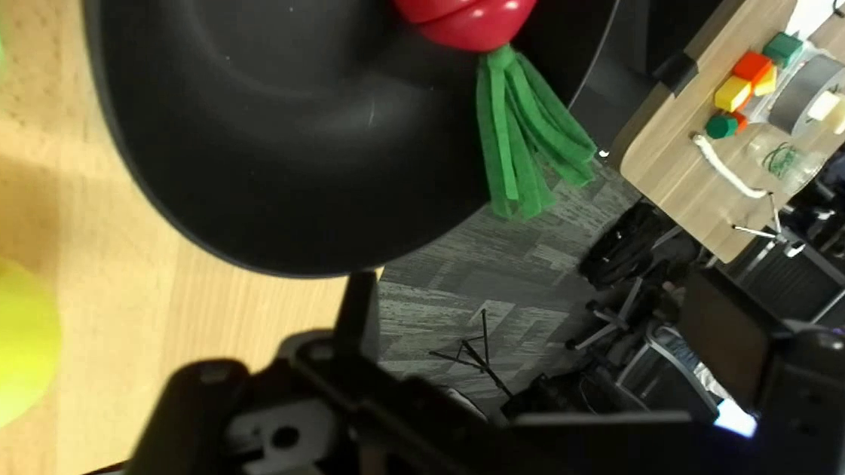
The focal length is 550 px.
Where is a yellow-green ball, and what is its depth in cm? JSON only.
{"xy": [13, 334], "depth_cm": 16.3}
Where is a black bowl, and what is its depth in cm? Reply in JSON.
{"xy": [287, 106], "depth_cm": 21.6}
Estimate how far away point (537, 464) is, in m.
0.073
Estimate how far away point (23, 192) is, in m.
0.180
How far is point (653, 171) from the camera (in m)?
0.897
